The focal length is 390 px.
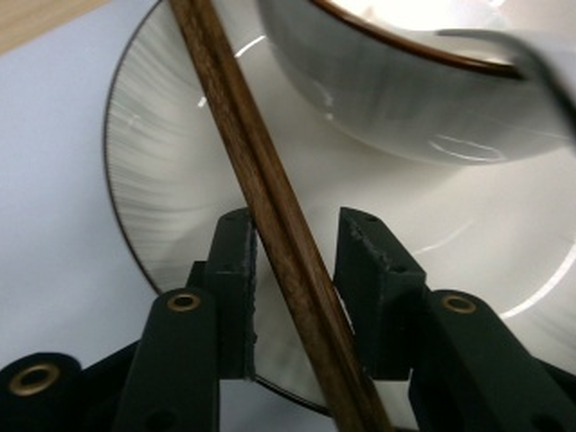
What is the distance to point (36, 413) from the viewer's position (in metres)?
0.048

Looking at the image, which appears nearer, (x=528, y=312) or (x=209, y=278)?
(x=209, y=278)

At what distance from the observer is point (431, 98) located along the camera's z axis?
77 mm

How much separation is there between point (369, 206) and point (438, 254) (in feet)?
0.088

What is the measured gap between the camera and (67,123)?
0.150 metres

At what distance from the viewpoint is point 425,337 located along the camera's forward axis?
69 millimetres

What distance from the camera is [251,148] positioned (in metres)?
0.098

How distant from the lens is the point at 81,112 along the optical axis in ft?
0.497

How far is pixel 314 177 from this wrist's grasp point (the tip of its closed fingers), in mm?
32

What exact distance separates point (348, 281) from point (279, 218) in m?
0.021

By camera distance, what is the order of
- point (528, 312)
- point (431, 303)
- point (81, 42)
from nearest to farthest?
1. point (431, 303)
2. point (528, 312)
3. point (81, 42)

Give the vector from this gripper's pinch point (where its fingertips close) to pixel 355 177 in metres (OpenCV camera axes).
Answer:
(0.021, -0.021, 0.024)

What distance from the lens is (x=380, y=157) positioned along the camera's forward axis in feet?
0.465

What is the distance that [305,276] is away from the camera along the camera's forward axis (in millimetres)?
89

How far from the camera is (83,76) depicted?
0.158m

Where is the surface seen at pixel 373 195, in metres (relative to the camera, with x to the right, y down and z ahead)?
(0.029, -0.007, 0.137)

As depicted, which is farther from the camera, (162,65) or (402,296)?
(162,65)

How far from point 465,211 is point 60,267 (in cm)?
14.0

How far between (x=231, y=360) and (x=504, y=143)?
0.075 meters

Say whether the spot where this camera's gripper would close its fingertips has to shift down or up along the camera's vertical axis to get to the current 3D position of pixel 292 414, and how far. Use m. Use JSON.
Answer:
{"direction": "down", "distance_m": 0.052}

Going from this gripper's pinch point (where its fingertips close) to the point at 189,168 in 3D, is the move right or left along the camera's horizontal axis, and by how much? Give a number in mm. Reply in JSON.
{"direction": "left", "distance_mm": 36}

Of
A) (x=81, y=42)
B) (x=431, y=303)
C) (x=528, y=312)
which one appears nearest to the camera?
(x=431, y=303)

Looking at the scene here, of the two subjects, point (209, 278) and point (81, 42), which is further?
point (81, 42)

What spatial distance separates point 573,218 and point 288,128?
98mm

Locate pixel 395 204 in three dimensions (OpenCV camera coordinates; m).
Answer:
(0.036, -0.004, 0.136)

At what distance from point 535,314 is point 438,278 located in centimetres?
2.7

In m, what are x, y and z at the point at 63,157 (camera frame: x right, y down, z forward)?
(-0.086, -0.023, 0.144)
